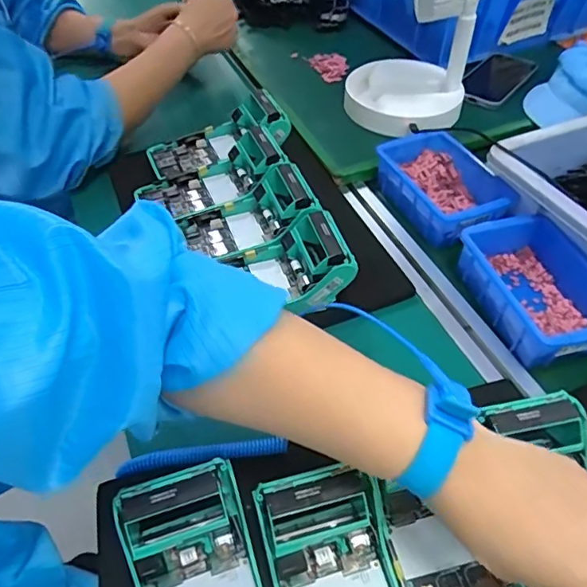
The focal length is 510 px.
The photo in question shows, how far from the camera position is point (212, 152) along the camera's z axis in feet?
2.10

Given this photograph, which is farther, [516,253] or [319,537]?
[516,253]

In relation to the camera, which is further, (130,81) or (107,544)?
(130,81)

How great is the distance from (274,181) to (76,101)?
25.4 centimetres

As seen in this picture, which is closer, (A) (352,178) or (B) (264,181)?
(B) (264,181)

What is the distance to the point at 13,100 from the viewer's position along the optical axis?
0.53 metres

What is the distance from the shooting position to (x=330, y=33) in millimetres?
846

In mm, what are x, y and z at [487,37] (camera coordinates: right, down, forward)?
(279, -371, 732)

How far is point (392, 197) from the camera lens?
1.971ft

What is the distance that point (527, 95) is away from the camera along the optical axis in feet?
2.28

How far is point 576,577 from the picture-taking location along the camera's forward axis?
26.2 cm

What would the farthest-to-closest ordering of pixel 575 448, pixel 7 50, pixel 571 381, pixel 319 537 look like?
pixel 7 50 > pixel 571 381 > pixel 575 448 > pixel 319 537

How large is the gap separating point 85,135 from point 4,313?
17.01 inches

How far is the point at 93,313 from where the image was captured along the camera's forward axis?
0.24m

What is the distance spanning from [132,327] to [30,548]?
150mm

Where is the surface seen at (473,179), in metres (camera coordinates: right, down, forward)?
(0.209, -0.134, 0.598)

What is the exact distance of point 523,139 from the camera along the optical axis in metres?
0.56

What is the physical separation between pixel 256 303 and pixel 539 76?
63.5cm

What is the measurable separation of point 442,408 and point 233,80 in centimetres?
65.7

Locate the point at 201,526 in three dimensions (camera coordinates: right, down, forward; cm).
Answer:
(-5.9, 14.6, 32.4)

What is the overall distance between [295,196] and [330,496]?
28.3cm

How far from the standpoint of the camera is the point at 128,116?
0.72 metres

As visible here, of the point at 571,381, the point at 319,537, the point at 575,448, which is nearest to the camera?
the point at 319,537
